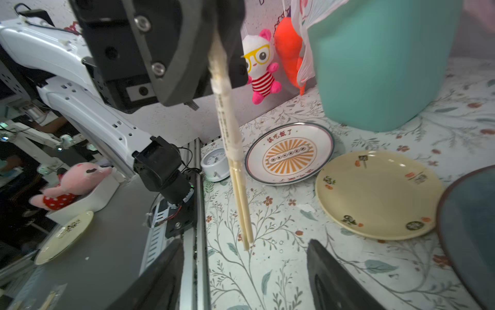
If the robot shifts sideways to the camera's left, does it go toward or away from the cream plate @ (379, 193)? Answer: away from
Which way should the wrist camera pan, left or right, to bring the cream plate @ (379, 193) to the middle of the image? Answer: right
